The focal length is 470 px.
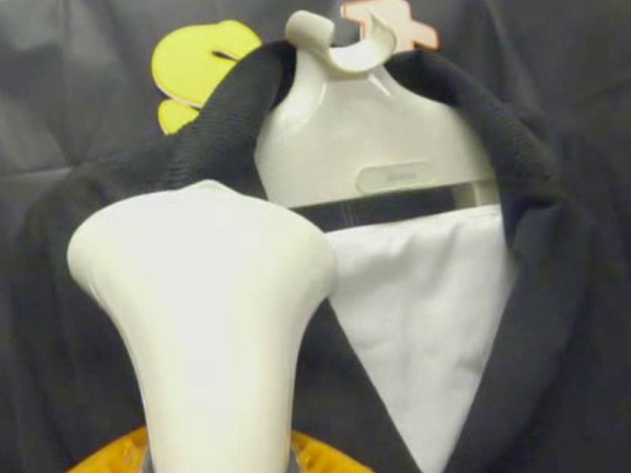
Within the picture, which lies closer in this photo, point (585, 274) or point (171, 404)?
point (171, 404)

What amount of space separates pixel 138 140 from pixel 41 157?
0.147m

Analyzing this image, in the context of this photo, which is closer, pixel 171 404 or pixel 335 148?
pixel 171 404

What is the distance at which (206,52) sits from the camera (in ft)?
2.174

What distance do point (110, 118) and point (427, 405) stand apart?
0.610 meters

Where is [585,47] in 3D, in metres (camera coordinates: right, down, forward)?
(0.517, -0.389, 0.680)

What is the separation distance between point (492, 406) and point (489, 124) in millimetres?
178

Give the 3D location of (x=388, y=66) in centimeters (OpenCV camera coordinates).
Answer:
(4.9, -12.2, 27.5)

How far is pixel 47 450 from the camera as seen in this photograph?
174 mm

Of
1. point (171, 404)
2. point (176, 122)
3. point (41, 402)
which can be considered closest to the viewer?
point (171, 404)

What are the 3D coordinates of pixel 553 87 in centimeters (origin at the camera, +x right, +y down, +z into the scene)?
(48.4, -32.8, 79.0)

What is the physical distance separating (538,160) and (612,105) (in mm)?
611

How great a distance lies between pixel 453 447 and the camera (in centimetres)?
20.7

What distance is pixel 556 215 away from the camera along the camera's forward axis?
23.3 centimetres

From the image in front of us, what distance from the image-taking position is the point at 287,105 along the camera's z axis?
245mm

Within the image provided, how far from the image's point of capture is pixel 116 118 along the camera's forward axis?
2.026 ft

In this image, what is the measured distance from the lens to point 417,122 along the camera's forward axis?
0.850 ft

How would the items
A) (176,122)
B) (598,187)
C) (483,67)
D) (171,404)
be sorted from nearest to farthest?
(171,404) < (598,187) < (176,122) < (483,67)

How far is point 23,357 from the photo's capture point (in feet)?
0.617

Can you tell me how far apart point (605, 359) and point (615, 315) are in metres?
0.030

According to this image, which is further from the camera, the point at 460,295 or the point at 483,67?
the point at 483,67

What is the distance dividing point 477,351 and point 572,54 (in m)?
0.792

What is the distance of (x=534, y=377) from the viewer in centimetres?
20.5
